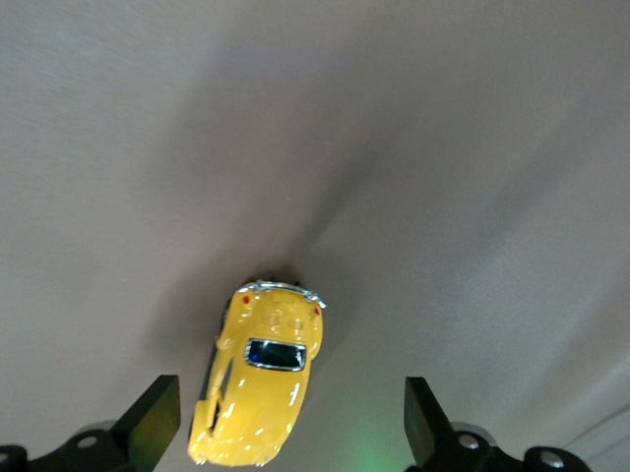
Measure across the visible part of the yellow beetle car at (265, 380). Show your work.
Physical size: about 4.3 cm
Edges: (213, 364), (304, 392)
Size in the image = sqrt((304 - 213)^2 + (392 - 364)^2) = 95 px
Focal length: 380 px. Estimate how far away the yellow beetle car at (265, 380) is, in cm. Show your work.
Distance from the camera = focal length * physical size / size in the image = 380 * 4.3 / 95 = 17.2 cm
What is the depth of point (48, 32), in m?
0.127
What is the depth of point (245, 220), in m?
0.168
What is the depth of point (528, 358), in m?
0.243
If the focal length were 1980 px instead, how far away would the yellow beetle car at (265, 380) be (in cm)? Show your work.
Distance from the camera = focal length * physical size / size in the image = 1980 * 4.3 / 95 = 89.6 cm
